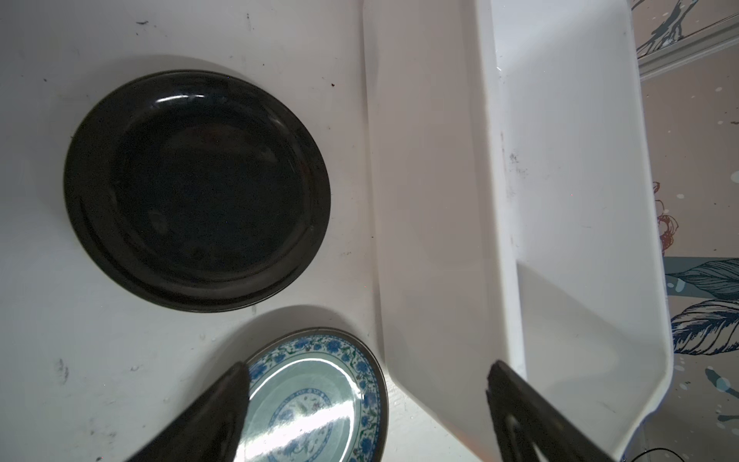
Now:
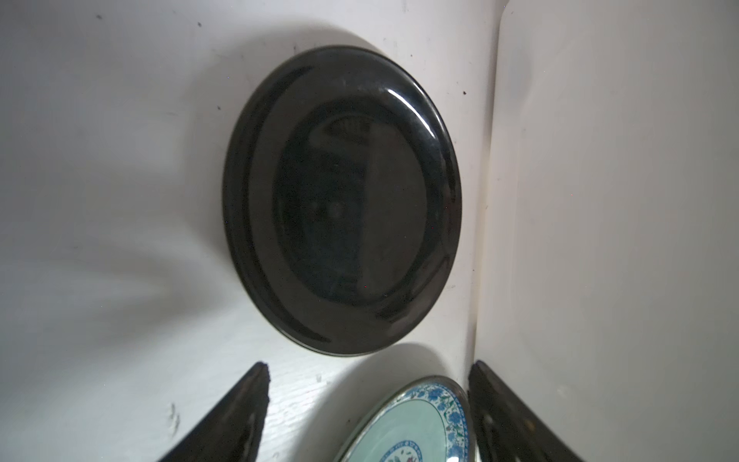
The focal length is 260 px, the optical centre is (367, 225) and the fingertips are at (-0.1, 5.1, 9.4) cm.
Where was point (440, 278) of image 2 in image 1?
[308, 241]
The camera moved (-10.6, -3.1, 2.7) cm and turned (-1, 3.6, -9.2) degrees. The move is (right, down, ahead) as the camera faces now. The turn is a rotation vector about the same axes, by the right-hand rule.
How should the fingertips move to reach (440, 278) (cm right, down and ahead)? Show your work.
Match in image 1: (308, 241)
Lens distortion: small
With the camera's turn undone = (308, 241) rotated by (1, -3.6, 9.2) degrees = (289, 226)
Disparity in x = 289 - 440 = -151 px
Pixels from centre = 289 - 367 = -78 px
Depth = (focal length · move right - pixels from centre · move ahead) / disparity = (260 · (-10.6) - (-78) · 2.7) / (-151) = (-2756 - (-210.6)) / (-151) = -2545.4 / (-151) = 16.9 cm
Right of the camera ≈ 4.7 cm
Down from the camera ≈ 3.3 cm
From the fingertips = (right, down, depth) - fingertips = (4.7, 3.3, 16.9) - (-0.1, 5.1, 9.4) = (4.8, -1.8, 7.5) cm
Is that point where the fingertips would close? no
